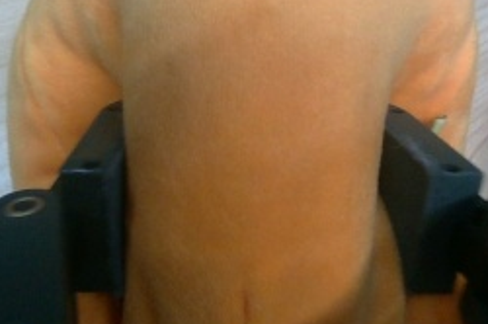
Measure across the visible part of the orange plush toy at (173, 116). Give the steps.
Real size ≈ 11.9 cm
Endpoints: (10, 116), (467, 116)
Size in pixels = 467 − 10 = 457 px
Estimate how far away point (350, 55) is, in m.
0.078
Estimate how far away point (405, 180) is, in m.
0.079
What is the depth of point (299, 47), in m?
0.076
